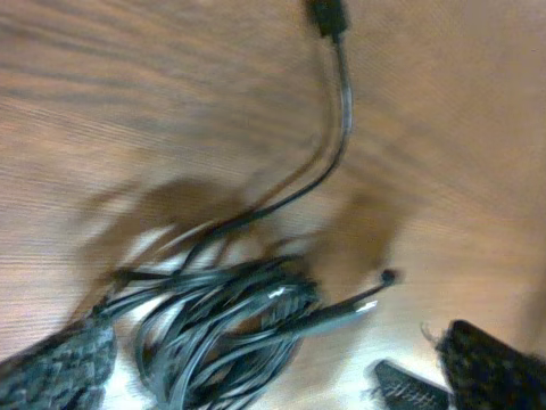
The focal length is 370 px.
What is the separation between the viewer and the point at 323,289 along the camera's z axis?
9.21 inches

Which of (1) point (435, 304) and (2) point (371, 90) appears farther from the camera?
(1) point (435, 304)

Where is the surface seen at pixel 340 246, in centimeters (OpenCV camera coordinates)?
(4.2, 2.6, 22.8)

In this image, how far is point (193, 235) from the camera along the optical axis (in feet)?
0.52

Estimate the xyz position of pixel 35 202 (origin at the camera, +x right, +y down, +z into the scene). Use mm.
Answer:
(-75, -1, 119)

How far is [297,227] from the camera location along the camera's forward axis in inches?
7.79

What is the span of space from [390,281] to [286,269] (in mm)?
118

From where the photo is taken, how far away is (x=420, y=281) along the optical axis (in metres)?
0.32

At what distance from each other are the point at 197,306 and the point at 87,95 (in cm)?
10.0

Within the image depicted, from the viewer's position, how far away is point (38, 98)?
109mm

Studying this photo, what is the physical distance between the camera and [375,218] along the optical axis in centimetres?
24.2

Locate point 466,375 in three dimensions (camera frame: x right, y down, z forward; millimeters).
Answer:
(46, 40, 85)

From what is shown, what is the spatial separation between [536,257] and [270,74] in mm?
602

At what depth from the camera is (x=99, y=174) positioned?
128mm

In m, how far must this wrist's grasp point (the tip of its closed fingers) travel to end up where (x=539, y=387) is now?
0.06

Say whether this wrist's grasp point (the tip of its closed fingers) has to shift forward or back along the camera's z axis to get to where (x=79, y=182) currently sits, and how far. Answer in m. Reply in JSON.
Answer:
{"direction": "forward", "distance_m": 0.029}

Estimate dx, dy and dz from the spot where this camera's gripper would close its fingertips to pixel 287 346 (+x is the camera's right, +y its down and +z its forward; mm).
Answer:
(6, 47, 116)

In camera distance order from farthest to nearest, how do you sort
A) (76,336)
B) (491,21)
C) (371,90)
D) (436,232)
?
1. (436,232)
2. (491,21)
3. (371,90)
4. (76,336)

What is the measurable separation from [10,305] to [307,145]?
134 millimetres

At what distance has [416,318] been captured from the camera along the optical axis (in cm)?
34.8

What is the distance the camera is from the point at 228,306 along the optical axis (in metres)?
0.18

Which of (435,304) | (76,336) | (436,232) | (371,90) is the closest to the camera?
(76,336)

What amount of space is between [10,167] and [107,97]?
0.116ft

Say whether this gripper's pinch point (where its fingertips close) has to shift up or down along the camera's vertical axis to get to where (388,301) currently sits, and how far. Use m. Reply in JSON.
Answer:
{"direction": "down", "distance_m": 0.044}

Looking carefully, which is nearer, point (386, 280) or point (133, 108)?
point (133, 108)

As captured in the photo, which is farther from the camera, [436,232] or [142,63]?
[436,232]
